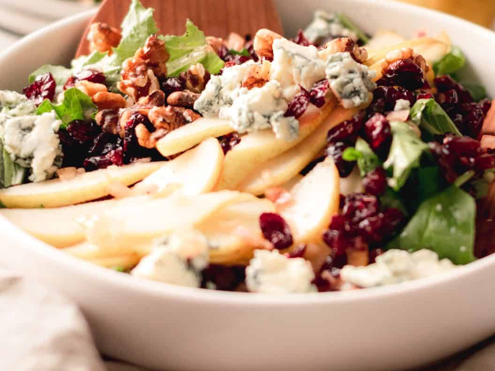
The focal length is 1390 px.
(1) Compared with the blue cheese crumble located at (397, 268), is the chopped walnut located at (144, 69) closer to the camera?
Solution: no
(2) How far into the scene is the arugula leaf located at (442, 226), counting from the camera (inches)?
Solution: 20.8
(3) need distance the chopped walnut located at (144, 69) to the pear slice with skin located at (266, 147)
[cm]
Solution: 7.7
